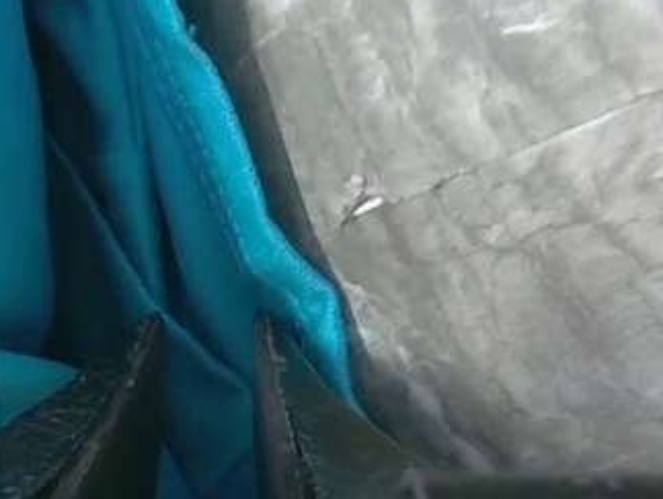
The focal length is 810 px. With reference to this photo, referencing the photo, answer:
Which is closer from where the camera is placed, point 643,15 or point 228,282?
point 643,15

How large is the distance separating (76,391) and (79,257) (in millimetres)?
57

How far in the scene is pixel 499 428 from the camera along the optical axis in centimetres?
11.9

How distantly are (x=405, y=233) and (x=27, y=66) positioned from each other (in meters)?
0.072

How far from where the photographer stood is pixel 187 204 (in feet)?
0.473

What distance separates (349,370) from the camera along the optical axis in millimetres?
138

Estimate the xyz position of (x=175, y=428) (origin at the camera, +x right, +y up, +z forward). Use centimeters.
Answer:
(-3.0, -3.4, 15.1)

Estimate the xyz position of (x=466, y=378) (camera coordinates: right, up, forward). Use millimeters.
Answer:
(19, -19, 121)

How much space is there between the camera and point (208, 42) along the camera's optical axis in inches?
5.70

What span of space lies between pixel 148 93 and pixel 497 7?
0.224ft

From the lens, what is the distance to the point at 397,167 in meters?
0.120

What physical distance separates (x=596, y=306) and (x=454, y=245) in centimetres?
2.1

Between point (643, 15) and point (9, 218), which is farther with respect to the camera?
point (9, 218)

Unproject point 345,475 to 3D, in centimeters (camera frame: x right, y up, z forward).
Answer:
(0.1, -2.2, 7.9)

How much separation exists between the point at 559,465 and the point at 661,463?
1.5 centimetres

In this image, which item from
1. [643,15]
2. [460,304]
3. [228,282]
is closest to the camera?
[643,15]

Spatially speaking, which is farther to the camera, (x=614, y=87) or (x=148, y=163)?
(x=148, y=163)

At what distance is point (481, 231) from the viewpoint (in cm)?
11.2

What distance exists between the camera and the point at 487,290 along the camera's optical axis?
11.5 cm

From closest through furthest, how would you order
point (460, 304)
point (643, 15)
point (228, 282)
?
point (643, 15) → point (460, 304) → point (228, 282)

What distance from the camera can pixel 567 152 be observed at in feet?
0.330

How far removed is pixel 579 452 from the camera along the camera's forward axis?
11.0 centimetres
